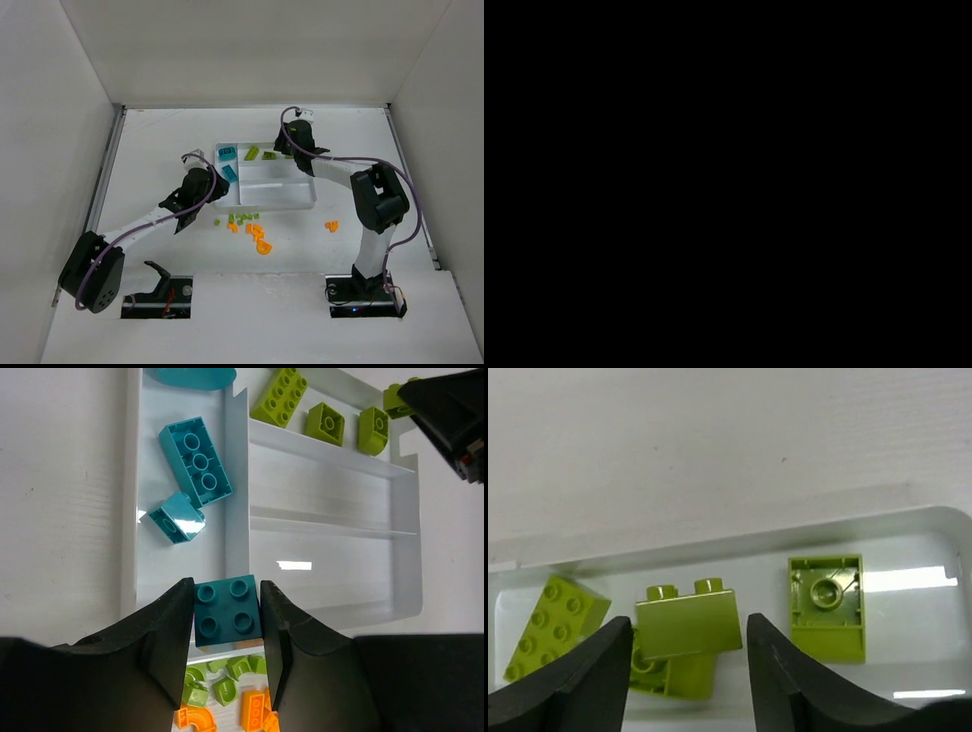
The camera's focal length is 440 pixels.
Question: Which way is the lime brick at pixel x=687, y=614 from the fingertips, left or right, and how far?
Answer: left: 0.001 m

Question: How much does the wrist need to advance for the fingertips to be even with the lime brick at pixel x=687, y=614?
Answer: about 0.007 m

